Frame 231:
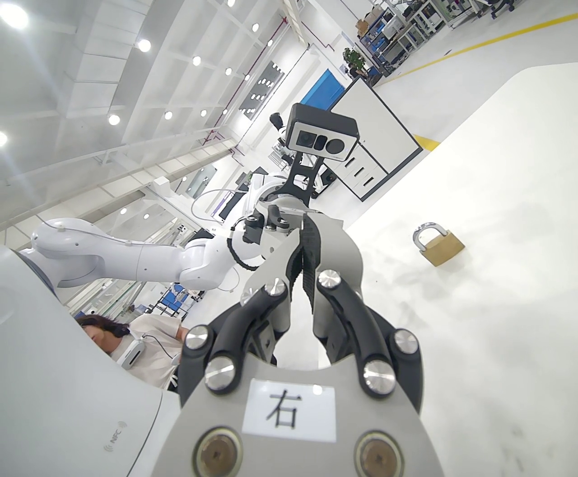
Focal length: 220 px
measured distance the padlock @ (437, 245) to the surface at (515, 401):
0.5ft.
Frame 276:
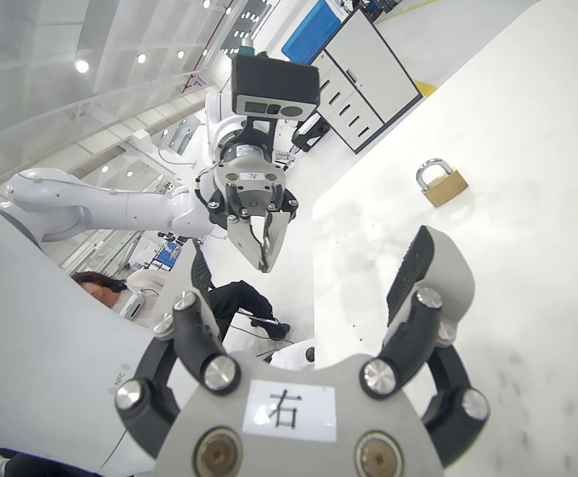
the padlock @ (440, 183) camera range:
0.8ft.
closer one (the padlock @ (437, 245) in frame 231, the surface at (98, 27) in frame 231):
The padlock @ (437, 245) in frame 231.
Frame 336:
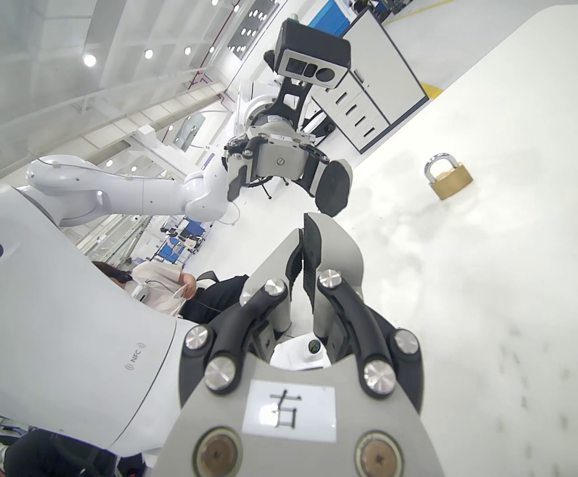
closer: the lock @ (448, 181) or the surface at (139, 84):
The lock @ (448, 181).
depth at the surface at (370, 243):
1.1ft.
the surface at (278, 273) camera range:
0.3ft.
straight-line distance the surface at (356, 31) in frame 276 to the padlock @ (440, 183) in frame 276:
6.5ft.
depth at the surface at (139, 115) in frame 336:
14.0ft.
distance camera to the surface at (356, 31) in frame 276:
5.1ft.
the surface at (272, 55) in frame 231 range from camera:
17.5ft.
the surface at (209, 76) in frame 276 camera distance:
17.3ft.
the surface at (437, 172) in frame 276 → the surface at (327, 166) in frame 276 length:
8.3ft.
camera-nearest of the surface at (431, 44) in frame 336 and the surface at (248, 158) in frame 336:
The surface at (248, 158) in frame 336.
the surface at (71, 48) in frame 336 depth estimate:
8.0ft.
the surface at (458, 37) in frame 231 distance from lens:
10.2ft.
